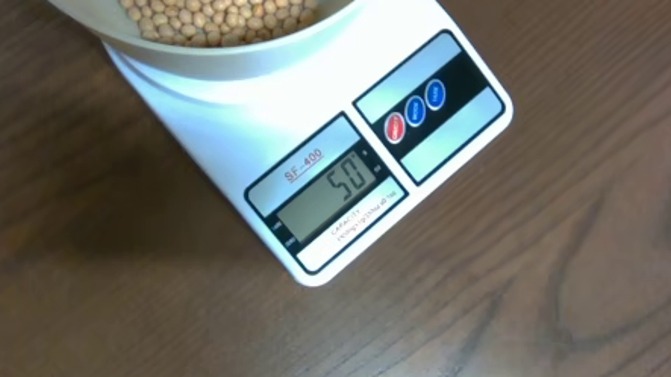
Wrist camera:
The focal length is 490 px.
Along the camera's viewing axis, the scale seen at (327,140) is twenty-five centimetres out.
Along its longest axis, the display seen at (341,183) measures five centimetres.
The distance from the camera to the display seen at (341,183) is twenty-five centimetres.
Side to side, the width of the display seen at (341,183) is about two centimetres.
